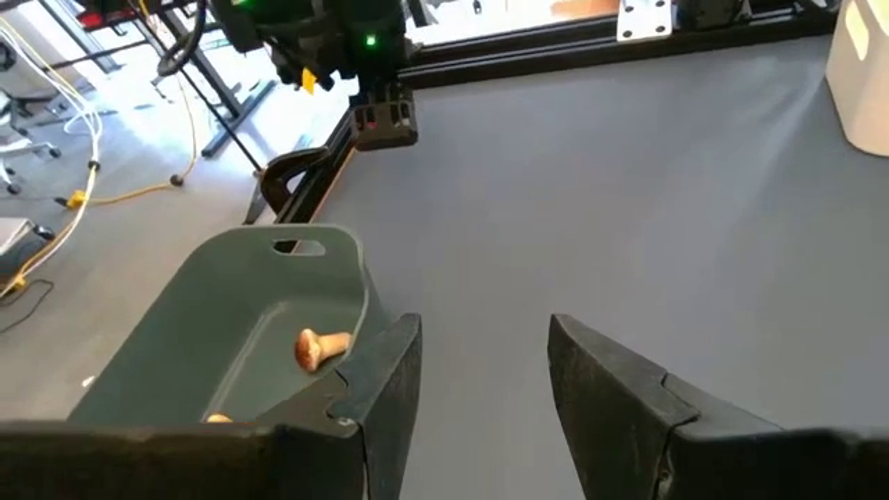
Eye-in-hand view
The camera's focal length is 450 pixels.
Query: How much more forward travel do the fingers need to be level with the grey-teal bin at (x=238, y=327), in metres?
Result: 0.203m.
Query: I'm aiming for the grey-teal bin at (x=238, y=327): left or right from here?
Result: Easy: left.
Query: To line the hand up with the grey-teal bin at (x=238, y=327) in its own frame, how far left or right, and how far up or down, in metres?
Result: You'd move 0.170m left and 0.112m down.
